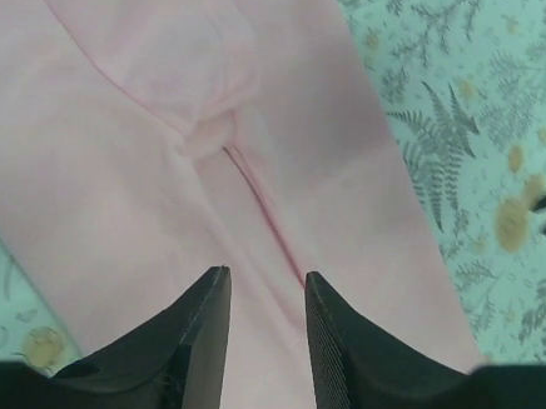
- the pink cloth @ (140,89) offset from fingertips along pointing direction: 128 mm.
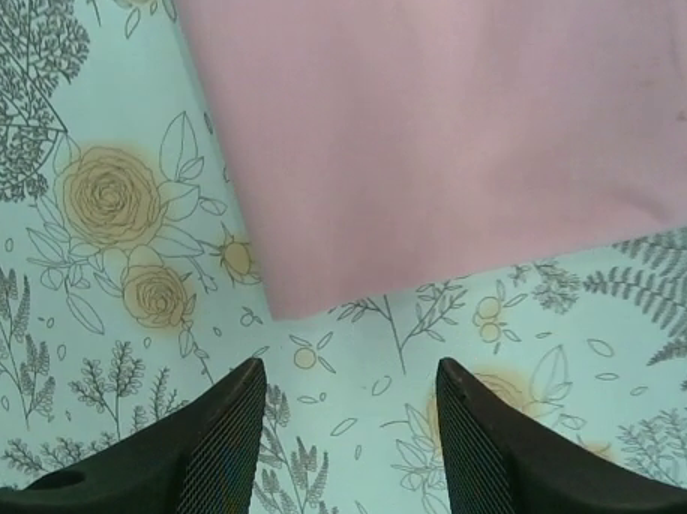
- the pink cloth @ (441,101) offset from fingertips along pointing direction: 110 mm.
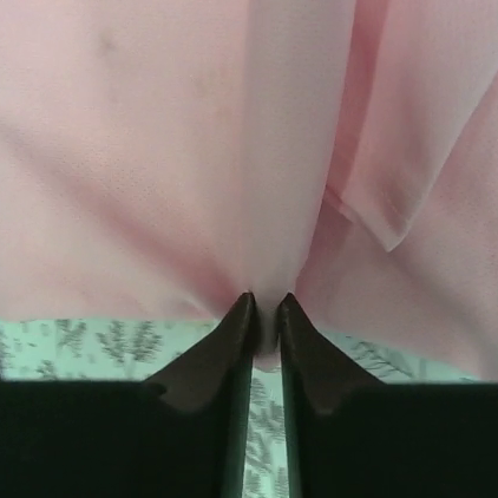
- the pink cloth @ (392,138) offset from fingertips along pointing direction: 27 mm.
